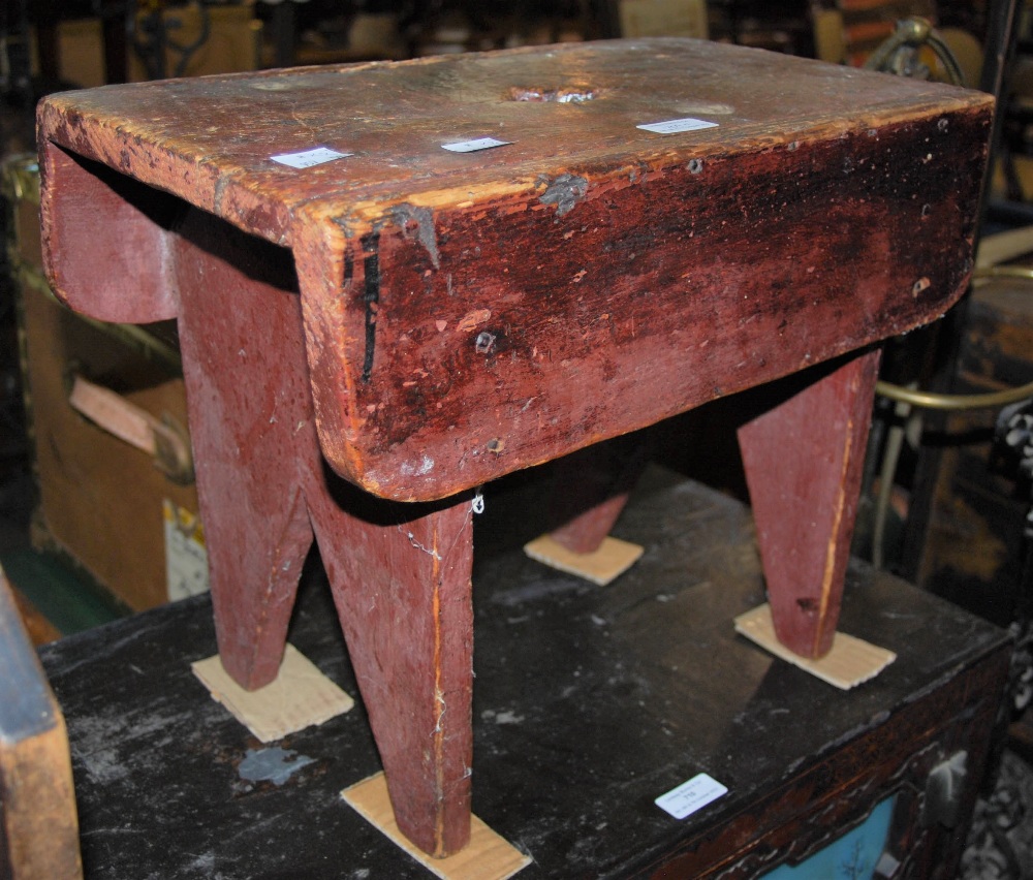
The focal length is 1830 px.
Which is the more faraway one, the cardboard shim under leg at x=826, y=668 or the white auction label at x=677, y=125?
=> The cardboard shim under leg, by depth.
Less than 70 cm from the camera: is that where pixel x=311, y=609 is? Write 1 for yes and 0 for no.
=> 0
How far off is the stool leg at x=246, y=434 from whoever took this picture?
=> It's about 86.2 cm away.
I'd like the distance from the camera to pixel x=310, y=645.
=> 100.3 cm, roughly.
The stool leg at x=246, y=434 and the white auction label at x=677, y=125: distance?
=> That's roughly 24.7 cm.
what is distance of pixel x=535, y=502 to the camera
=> Around 117.0 cm.
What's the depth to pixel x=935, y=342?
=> I'd estimate 122.5 cm.
